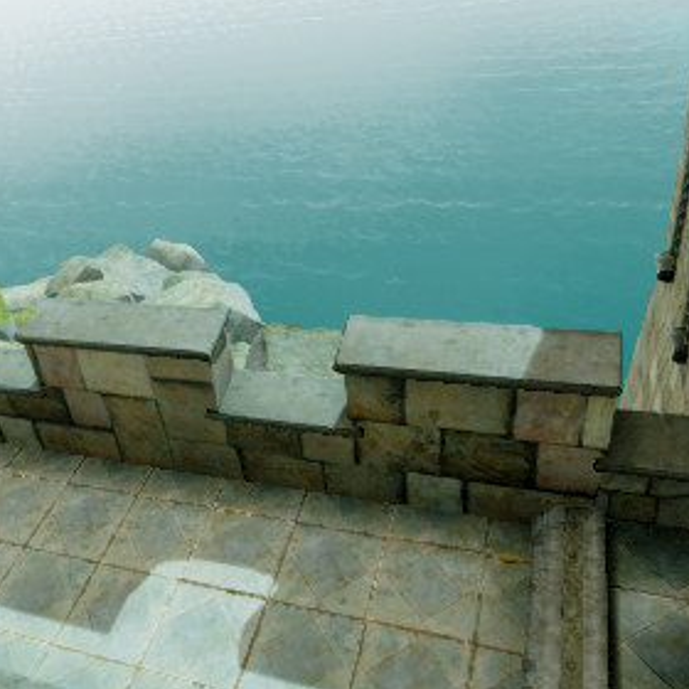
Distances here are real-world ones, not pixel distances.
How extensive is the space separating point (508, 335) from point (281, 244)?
50.5 meters

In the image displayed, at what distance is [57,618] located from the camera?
7293 millimetres

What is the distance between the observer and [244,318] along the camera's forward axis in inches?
1126

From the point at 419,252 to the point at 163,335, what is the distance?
49.9 m

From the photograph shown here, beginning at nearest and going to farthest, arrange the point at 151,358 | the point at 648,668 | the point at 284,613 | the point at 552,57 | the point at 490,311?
the point at 648,668, the point at 284,613, the point at 151,358, the point at 490,311, the point at 552,57

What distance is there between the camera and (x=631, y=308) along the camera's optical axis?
6225 cm

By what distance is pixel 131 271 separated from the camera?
99.7 ft

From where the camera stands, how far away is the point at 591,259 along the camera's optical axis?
212ft

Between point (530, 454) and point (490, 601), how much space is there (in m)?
1.36

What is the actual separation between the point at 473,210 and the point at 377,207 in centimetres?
858

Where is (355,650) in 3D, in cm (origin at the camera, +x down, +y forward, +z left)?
(266, 702, -4)

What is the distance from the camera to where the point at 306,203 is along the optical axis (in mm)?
62768

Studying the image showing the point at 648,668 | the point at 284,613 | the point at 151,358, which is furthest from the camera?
the point at 151,358

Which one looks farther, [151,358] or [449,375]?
[151,358]

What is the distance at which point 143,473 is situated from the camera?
29.1ft

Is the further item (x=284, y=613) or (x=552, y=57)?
(x=552, y=57)

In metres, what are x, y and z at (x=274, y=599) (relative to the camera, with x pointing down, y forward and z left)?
(2.40, 7.45, 0.70)

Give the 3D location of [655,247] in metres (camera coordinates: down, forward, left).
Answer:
(-7.11, 63.24, -21.82)

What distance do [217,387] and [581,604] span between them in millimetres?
3780

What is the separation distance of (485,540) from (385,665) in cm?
168

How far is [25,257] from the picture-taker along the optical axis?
62216mm

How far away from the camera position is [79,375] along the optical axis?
8.34 metres
